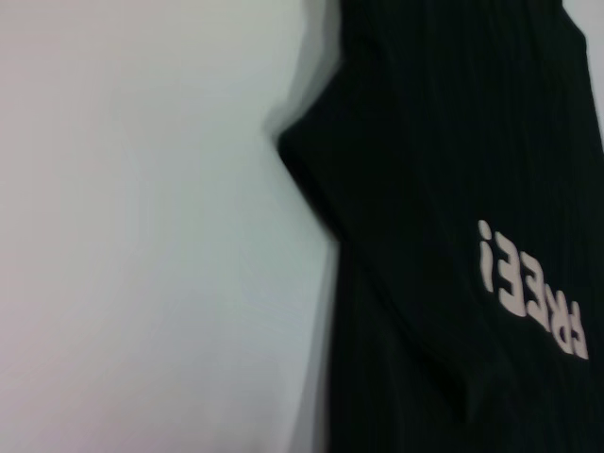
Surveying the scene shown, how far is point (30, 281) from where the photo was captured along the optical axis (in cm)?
15.0

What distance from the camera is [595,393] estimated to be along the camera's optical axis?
0.448 m

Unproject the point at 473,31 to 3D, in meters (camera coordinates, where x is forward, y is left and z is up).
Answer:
(0.459, -0.141, 0.158)

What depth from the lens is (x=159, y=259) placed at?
0.595ft

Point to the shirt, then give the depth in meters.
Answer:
(453, 142), 0.375 meters

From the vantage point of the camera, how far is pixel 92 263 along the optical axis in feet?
0.537

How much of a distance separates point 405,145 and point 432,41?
116 millimetres

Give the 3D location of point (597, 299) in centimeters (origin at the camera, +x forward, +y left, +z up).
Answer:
(52.2, -27.2, -6.2)

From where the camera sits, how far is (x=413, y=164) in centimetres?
31.8

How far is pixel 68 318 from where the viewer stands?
0.155m

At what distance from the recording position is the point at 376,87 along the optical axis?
309mm

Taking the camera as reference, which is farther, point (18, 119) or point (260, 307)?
point (260, 307)

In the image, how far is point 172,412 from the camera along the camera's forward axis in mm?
170

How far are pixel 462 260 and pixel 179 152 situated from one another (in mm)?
203

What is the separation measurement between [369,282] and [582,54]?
64.3 cm

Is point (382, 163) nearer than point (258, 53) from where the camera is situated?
No

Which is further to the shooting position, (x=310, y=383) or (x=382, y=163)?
(x=382, y=163)

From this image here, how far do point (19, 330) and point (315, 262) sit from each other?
123 millimetres
